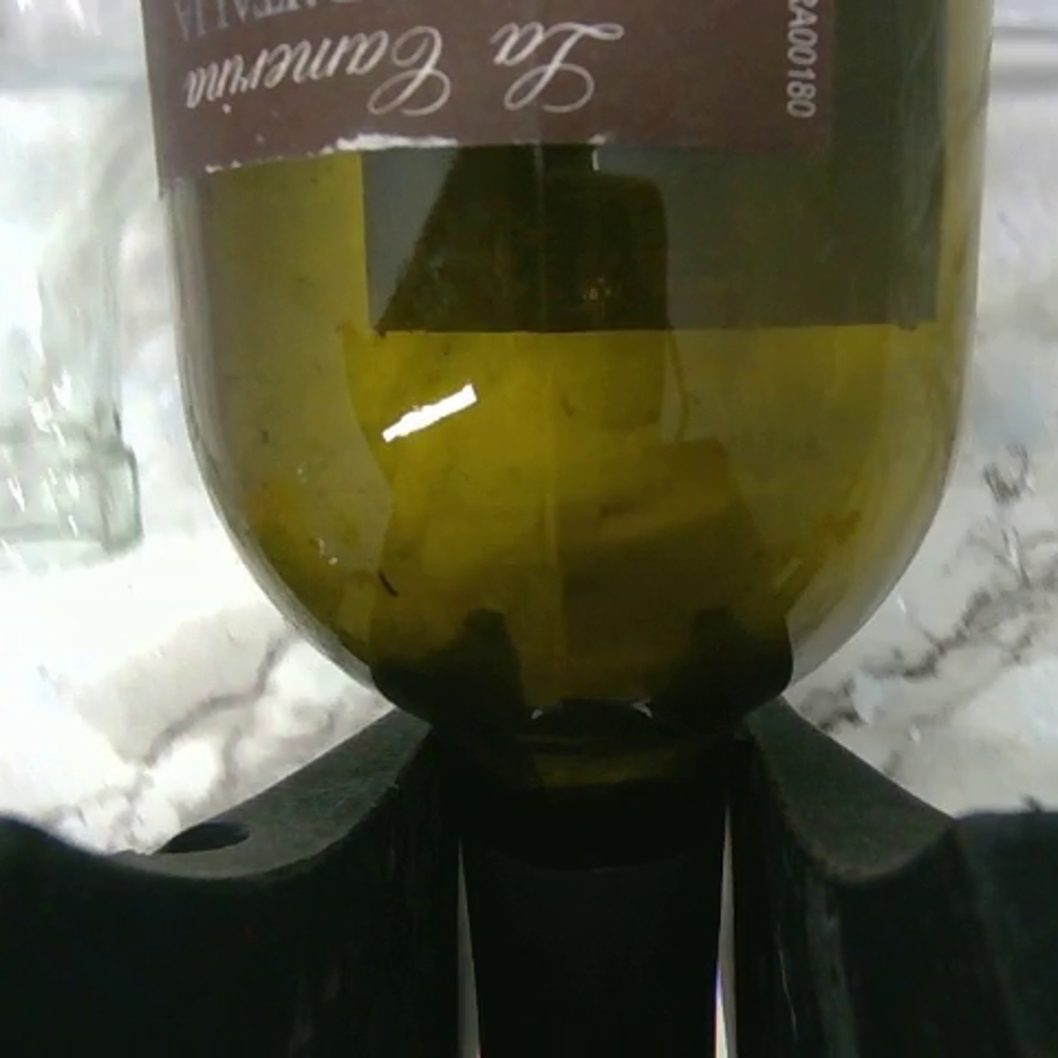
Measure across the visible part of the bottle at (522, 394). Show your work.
True size: about 7.5 cm
Endpoints: (188, 394), (957, 394)
Size in the image = 957 - 188 = 769 px
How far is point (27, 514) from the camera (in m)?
0.194
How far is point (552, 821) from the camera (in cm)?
10.1
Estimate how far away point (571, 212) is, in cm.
7.3
